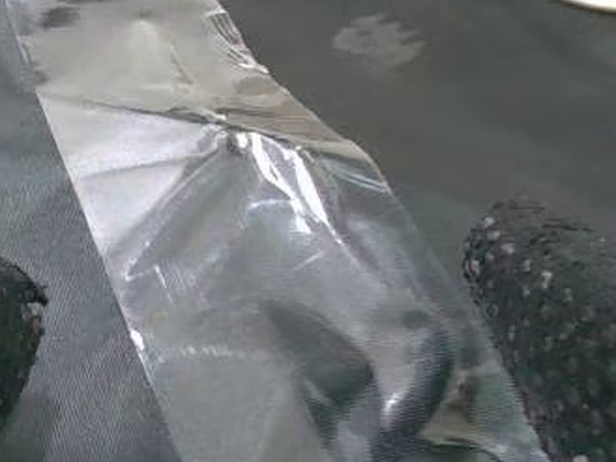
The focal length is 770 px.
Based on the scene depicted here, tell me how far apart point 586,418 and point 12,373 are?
0.206 feet

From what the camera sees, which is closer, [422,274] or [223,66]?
[422,274]

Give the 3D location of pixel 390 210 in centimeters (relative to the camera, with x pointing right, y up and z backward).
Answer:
(1.5, 0.4, -14.9)

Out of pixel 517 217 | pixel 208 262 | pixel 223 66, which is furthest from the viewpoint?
pixel 223 66

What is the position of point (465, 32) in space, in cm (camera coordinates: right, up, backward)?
(4.8, 6.1, -24.1)

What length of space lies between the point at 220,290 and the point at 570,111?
130mm

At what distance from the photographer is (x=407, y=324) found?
0.13 meters

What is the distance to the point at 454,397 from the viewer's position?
121mm

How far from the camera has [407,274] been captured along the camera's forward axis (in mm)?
138

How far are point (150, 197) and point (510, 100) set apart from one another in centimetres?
11.6

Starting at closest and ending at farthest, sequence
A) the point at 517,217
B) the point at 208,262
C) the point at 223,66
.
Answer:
the point at 517,217
the point at 208,262
the point at 223,66

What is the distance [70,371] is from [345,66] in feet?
0.42

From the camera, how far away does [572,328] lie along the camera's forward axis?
0.273 ft

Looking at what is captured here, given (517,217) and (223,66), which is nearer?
(517,217)

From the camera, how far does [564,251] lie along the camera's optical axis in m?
0.09

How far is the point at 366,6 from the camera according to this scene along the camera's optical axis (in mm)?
243

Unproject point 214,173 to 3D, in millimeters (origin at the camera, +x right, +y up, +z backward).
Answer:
(-18, 11, -147)

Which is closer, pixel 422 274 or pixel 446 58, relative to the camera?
pixel 422 274

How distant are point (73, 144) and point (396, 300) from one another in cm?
7.5

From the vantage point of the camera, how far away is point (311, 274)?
5.26 inches

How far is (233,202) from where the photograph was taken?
14.3 cm

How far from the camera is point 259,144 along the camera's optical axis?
0.499 feet

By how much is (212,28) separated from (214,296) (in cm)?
10.7
